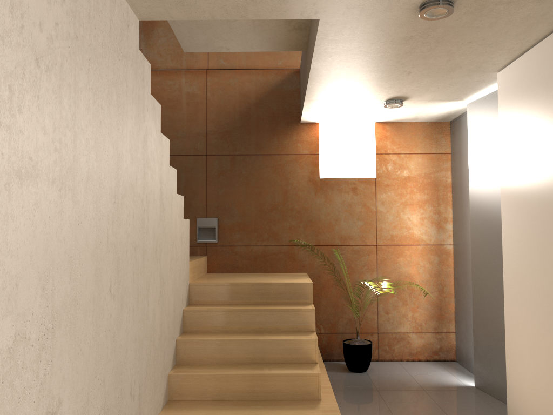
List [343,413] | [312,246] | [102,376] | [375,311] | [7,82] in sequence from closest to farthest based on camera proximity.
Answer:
[7,82] < [102,376] < [343,413] < [312,246] < [375,311]

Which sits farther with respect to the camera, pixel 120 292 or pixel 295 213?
pixel 295 213

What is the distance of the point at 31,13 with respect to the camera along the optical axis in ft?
4.91

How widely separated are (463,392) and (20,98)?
3979 mm

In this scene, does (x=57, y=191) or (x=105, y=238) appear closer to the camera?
(x=57, y=191)

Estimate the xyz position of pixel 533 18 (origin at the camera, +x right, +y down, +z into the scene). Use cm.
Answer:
(142, -105, 265)

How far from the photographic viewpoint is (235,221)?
5.09 meters

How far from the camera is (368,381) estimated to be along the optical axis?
171 inches

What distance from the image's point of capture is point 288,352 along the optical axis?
3.53m

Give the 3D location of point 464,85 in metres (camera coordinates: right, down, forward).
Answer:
(1.51, -0.98, 3.85)

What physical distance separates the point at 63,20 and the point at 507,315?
3.26m

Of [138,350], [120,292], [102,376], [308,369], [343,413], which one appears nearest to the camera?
[102,376]

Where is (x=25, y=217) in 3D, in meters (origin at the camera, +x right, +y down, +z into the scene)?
(-0.76, 0.03, 1.46)

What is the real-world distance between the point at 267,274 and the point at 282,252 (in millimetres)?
306

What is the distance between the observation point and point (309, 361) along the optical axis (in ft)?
11.6

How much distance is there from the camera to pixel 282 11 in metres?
2.55

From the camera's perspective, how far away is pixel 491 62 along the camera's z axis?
3.35 m

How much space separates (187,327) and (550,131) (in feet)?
9.47

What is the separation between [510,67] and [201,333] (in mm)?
2987

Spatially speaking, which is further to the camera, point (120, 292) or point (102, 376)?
point (120, 292)

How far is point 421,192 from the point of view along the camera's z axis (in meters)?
5.09

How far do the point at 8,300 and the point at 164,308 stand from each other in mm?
1889

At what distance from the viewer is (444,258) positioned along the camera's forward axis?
16.6ft
